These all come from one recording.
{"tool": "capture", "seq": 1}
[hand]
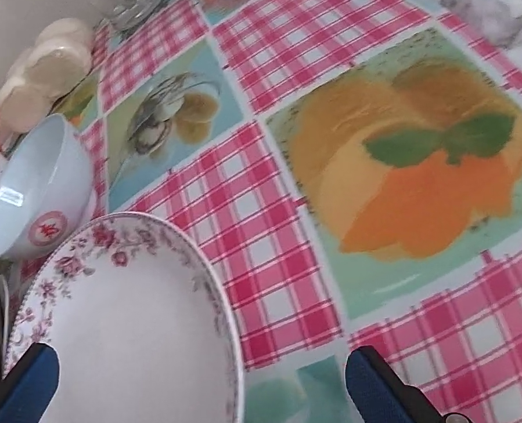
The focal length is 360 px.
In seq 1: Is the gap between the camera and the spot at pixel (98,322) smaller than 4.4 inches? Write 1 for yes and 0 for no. 0
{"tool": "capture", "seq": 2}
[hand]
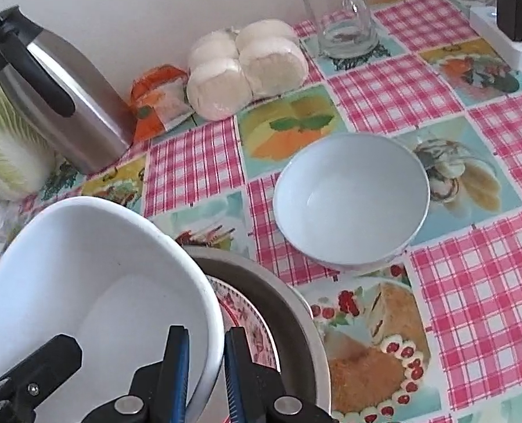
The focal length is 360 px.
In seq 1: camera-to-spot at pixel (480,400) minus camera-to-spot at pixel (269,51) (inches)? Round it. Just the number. -5
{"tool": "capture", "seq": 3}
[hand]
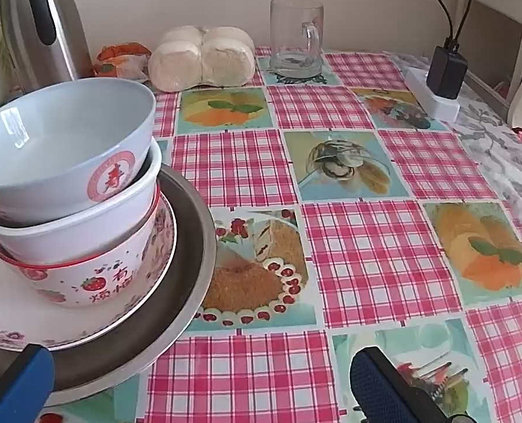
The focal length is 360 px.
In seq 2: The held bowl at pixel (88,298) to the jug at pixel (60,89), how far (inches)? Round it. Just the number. 12
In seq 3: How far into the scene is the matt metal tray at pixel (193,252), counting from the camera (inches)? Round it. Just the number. 9
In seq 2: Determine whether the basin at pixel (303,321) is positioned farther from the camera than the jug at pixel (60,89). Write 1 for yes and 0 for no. 0
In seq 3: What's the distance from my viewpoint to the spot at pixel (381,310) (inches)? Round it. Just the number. 10
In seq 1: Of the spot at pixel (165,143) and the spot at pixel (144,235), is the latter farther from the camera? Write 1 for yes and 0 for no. 0
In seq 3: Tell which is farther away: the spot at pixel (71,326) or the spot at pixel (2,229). spot at pixel (71,326)
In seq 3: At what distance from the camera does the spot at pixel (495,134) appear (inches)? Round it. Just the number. 18
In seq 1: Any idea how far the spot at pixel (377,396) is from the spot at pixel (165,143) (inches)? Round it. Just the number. 8
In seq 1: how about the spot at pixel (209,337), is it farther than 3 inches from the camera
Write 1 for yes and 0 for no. 1
